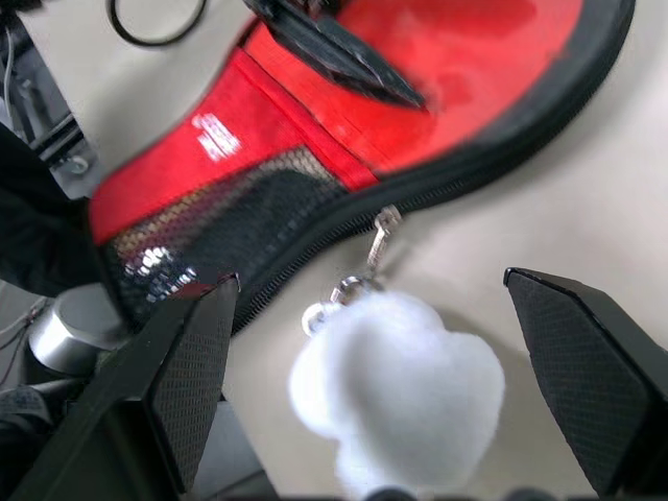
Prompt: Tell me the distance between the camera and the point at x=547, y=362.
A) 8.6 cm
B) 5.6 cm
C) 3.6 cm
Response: A)

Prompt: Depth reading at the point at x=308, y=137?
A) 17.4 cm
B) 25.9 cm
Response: A)

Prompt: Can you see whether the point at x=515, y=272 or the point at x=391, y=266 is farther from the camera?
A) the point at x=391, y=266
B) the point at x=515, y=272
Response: A)

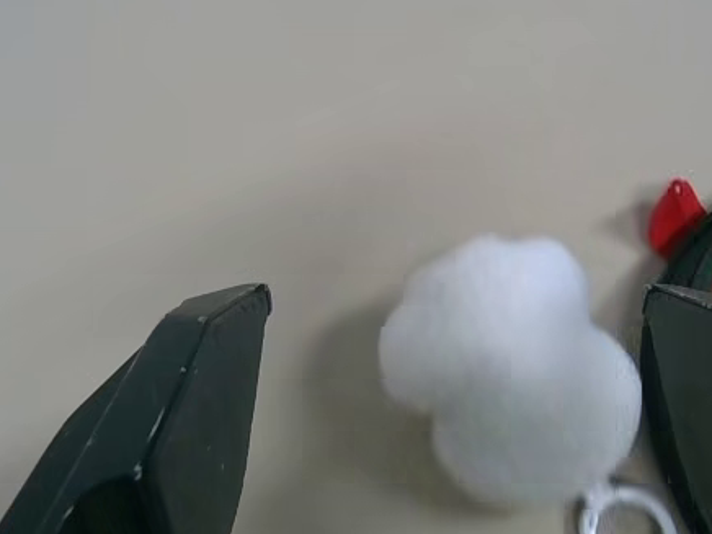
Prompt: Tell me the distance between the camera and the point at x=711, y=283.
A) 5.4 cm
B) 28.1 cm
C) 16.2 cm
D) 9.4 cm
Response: C)

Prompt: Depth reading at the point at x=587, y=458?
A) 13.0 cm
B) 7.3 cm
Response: A)

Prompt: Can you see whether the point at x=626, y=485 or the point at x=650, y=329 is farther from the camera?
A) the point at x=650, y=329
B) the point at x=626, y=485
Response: B)

